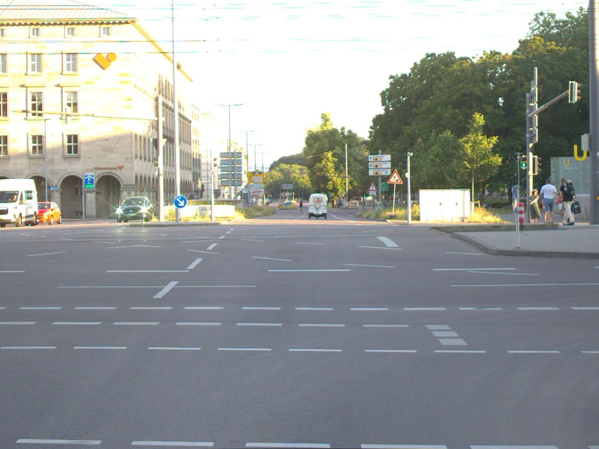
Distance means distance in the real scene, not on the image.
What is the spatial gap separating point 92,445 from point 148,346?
15.8 ft

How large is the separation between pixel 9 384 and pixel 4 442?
87.9 inches

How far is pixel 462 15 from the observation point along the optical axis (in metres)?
38.8

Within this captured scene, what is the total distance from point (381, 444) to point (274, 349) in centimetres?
444

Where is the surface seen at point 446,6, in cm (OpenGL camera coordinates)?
(416, 612, -3631)

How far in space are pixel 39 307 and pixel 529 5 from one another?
23.3 metres

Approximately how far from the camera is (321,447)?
7923mm

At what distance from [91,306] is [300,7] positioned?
68.3 feet

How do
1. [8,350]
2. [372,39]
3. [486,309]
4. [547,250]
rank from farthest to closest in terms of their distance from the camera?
1. [372,39]
2. [547,250]
3. [486,309]
4. [8,350]

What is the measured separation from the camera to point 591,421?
8.99 metres

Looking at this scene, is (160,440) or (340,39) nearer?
(160,440)

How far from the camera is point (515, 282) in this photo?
798 inches

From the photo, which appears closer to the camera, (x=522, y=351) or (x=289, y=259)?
(x=522, y=351)

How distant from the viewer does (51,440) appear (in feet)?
26.4

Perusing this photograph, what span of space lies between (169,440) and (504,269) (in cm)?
1532

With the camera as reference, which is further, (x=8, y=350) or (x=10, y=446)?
(x=8, y=350)

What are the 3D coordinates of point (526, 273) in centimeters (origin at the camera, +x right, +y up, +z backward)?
(386, -83, -2181)

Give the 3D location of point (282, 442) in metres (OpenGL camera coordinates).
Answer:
(-0.11, -1.36, -8.06)

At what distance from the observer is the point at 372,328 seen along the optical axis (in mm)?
14385

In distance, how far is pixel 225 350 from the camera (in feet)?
40.8

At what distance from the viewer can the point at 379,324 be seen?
48.6 feet

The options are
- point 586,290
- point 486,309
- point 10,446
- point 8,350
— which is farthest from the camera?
point 586,290

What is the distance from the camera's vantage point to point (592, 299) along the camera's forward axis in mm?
17525
